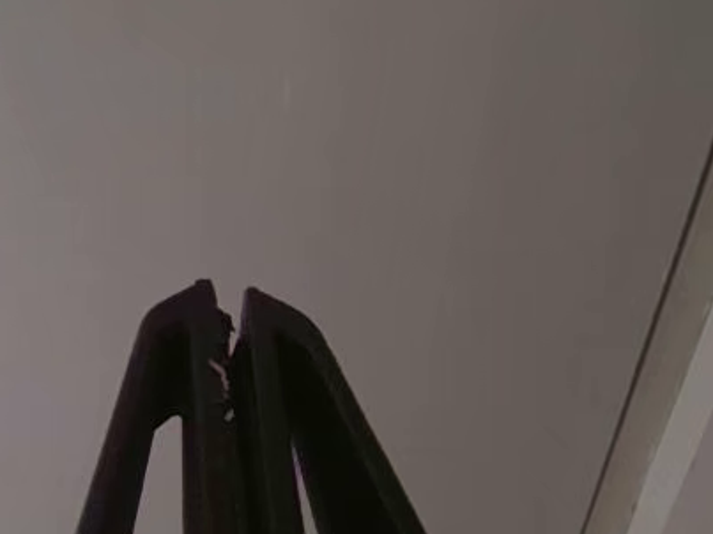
Point (453, 338) closer than the white panel at (315, 80)?
No.
Find the real distance, not the image one, between point (529, 142) and the white panel at (315, 80). Answer in centimeters.
14.5 cm.
From where this photo was taken, how far away is point (703, 428)? Answer in centimeters.
90.3 cm.
Estimate the camera's range to point (337, 160). Answer in centimeters.
76.1 cm.
Point (299, 232) closer than 200 cm to the lens?
Yes.
